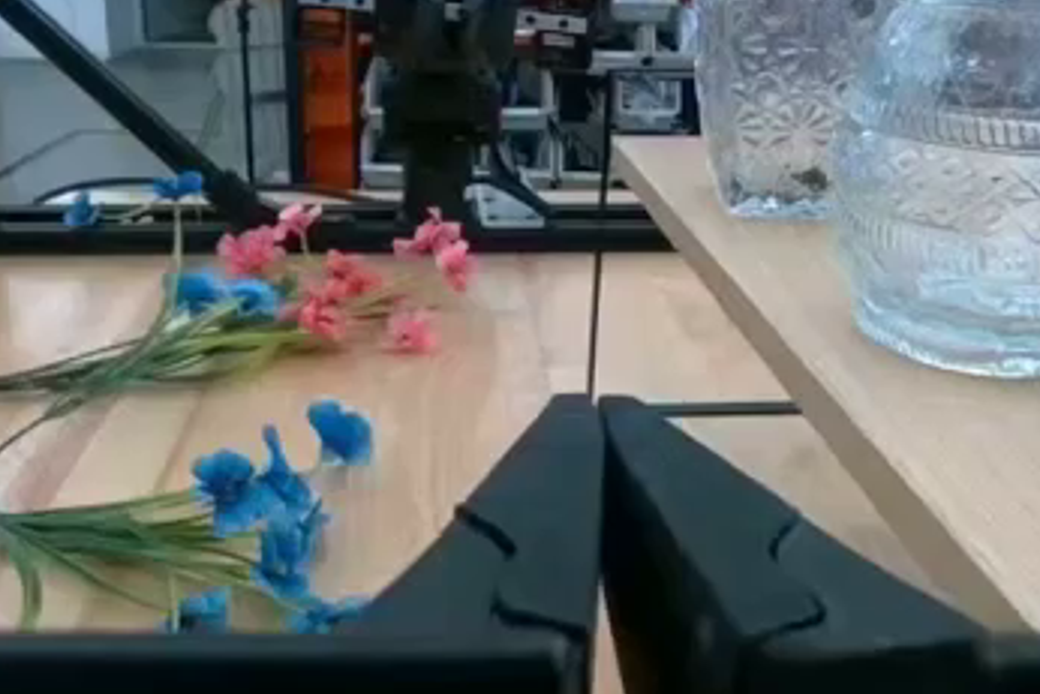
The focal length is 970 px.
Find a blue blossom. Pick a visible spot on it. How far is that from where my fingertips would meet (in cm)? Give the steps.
Where the fingertips would meet: at (586, 429), depth ≈ 10.9 cm
Blue blossom: at (232, 488), depth ≈ 37.1 cm
Forward = object depth - fingertip depth = 37.1 - 10.9 = 26.2 cm
Right of the fingertips ≈ -11.1 cm
Down from the fingertips ≈ 6.8 cm
Straight-line distance = sqrt(forward^2 + right^2 + down^2) = sqrt(26.2^2 + (-11.1)^2 + 6.8^2) = 29.3 cm
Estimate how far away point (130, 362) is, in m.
0.533
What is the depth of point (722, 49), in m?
0.326
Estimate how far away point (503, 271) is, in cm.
71.1
